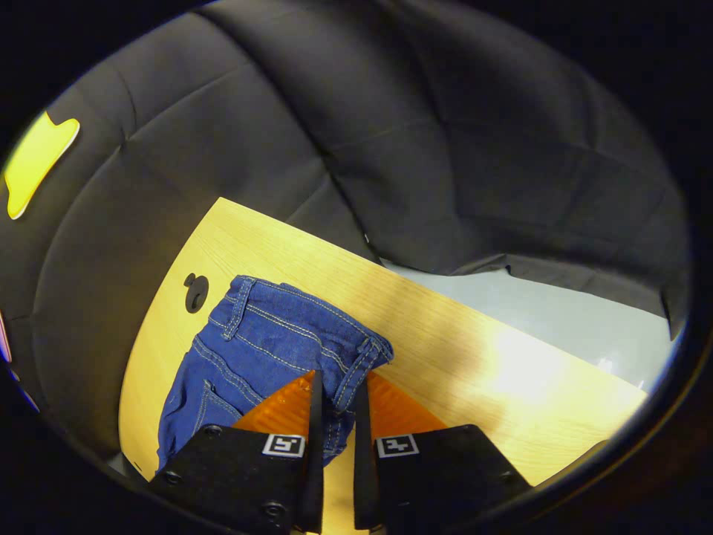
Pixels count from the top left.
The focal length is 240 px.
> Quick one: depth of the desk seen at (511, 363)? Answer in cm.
12.5
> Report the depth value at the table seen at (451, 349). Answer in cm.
14.6
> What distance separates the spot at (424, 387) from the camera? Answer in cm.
13.8
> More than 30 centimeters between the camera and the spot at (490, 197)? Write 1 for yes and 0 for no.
1
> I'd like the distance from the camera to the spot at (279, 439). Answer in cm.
5.5
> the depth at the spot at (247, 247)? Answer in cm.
27.4
